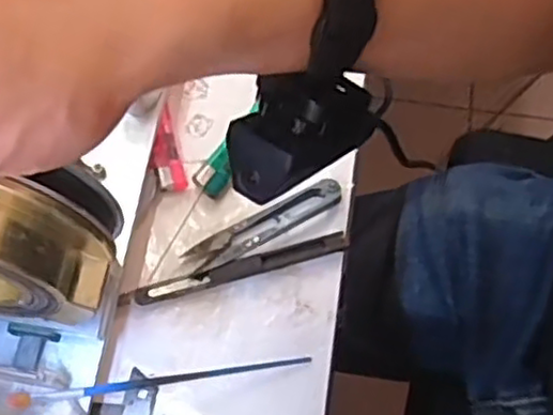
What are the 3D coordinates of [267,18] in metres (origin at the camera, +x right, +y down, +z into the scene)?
(-0.004, -0.064, 0.255)

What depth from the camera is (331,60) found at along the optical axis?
282 millimetres

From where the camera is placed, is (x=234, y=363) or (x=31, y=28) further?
(x=234, y=363)

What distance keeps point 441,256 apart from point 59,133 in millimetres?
369

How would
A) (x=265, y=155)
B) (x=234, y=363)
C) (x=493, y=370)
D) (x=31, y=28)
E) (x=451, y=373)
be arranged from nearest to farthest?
(x=31, y=28) < (x=265, y=155) < (x=234, y=363) < (x=493, y=370) < (x=451, y=373)

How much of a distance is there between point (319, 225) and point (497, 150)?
14.39 inches

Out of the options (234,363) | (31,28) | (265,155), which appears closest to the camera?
(31,28)

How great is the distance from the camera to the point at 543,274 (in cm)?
51.5

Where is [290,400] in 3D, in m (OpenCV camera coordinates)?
(0.007, 0.109, 0.400)

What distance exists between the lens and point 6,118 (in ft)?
0.67

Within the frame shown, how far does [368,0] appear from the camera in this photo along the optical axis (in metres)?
0.28

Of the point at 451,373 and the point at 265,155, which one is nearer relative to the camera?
the point at 265,155

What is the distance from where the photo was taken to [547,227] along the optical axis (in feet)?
1.73

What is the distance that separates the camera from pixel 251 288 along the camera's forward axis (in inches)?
16.79

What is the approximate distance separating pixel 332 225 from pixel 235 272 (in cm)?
6.5

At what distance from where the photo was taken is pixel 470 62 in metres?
0.34

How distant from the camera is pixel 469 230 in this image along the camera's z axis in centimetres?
52.4

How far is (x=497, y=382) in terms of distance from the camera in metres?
0.51

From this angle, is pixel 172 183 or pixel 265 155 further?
pixel 172 183

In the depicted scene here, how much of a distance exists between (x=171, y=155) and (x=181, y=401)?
152mm

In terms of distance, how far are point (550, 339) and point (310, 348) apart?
0.635 ft

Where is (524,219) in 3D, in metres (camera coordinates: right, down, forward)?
(0.177, 0.010, 0.533)

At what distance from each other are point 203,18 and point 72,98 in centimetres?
5.3
